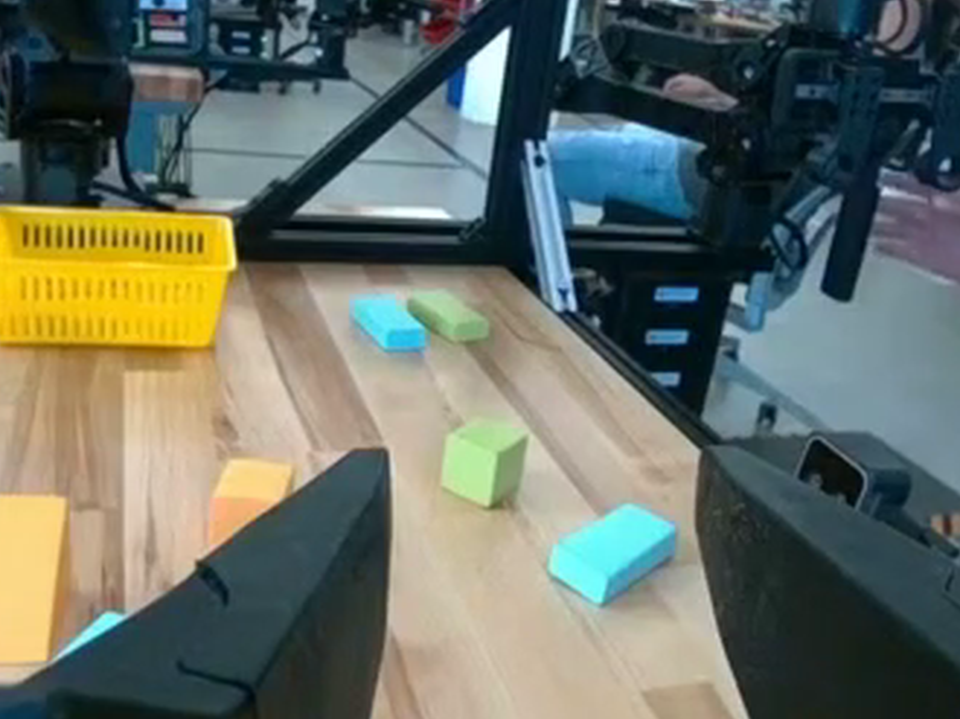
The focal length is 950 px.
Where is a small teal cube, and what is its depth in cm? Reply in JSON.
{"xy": [603, 557], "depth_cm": 40.8}
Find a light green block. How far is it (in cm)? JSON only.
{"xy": [481, 470], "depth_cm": 45.7}
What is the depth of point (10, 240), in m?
0.612
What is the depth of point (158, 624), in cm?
6.5
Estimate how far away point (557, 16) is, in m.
0.765
